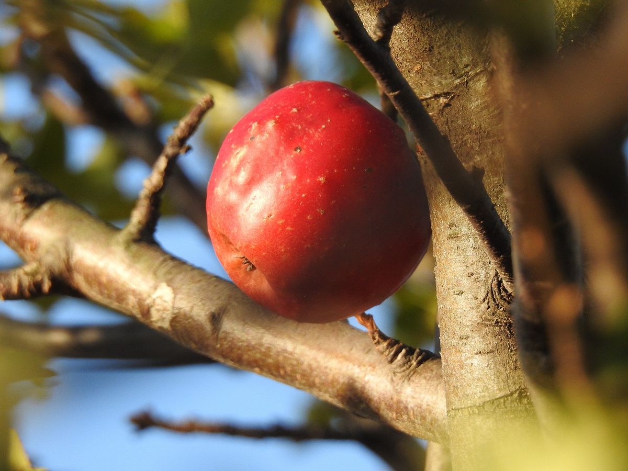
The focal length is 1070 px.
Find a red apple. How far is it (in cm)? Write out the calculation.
Pixel: (316, 204)
Opposite edges: (294, 85), (339, 317)
Size in pixels = √((339 − 294)² + (317 − 85)²) = 236 px
Actual size ≈ 7.0 cm
Distance = focal length × actual size / size in pixels = 1070 × 7.0 / 236 = 31.7 cm
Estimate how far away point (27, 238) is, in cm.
39.2
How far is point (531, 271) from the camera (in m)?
0.211
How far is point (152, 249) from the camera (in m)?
0.376
